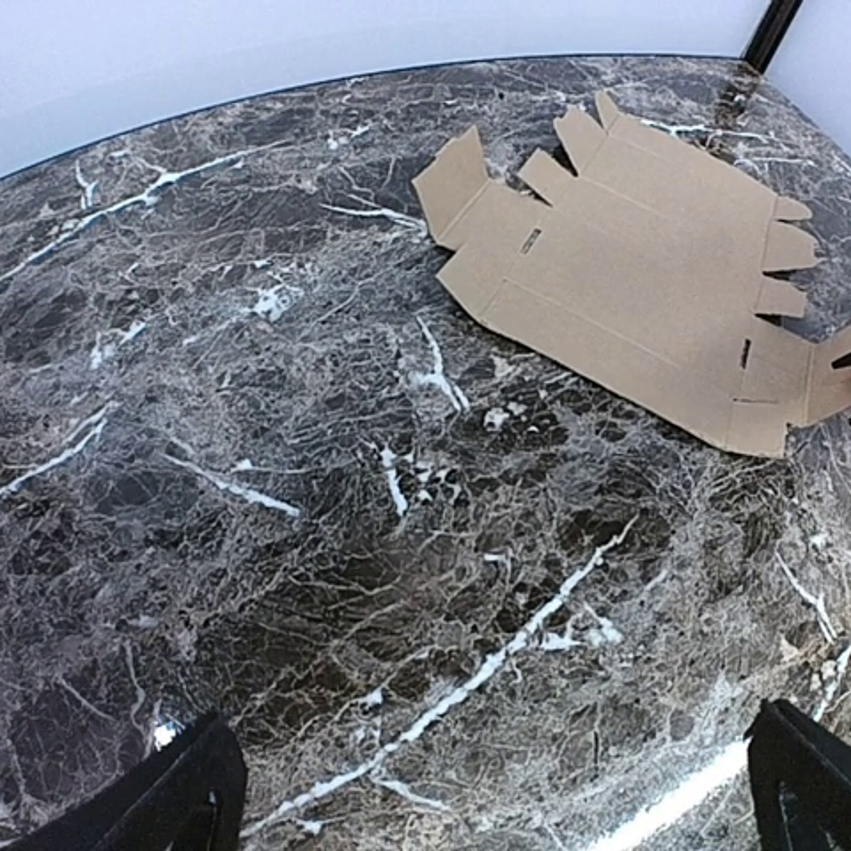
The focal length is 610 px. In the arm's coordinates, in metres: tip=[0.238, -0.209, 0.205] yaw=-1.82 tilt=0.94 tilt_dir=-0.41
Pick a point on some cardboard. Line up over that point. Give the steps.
Cardboard: at (624, 270)
Spot straight below the gripper: (412, 741)
Gap right in the image ≈ 0.141 m
Gap up in the image ≈ 0.310 m
Image right, in the arm's axes = (cos(yaw), sin(yaw)) = (cos(-1.82), sin(-1.82)) = (-0.247, -0.969)
Image up, in the arm's axes = (-sin(yaw), cos(yaw)) = (0.969, -0.247)
Move = gap right × image right + gap up × image up = 0.141 × (-0.247, -0.969) + 0.310 × (0.969, -0.247) = (0.266, -0.213) m
Target = tip + move = (0.238, -0.209) + (0.266, -0.213) = (0.504, -0.422) m
Distance to move = √(0.266² + (-0.213)²) = 0.341 m
Lined up before the move (within 0.02 m)? 0.341 ≥ 0.02, so no
